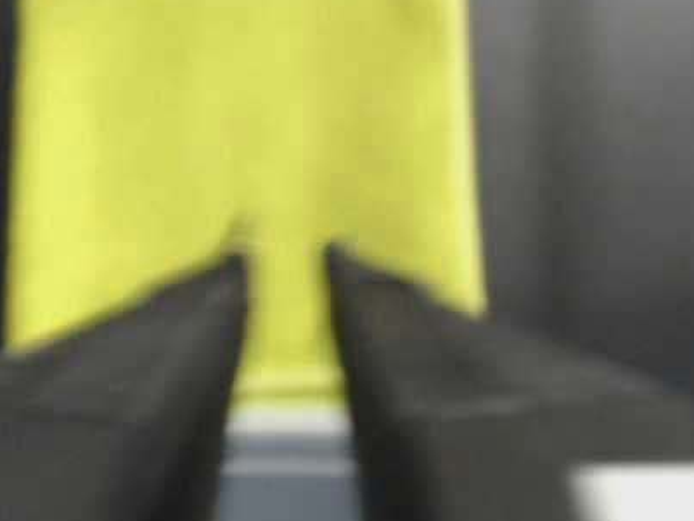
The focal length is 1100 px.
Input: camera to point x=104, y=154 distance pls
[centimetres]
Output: 35.9cm.
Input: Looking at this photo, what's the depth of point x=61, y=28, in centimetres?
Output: 36.7cm.
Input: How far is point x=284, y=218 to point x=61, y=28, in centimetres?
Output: 10.1cm.
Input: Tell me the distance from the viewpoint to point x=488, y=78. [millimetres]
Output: 390mm.
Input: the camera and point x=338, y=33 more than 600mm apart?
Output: No.
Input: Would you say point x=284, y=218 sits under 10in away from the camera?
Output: No.
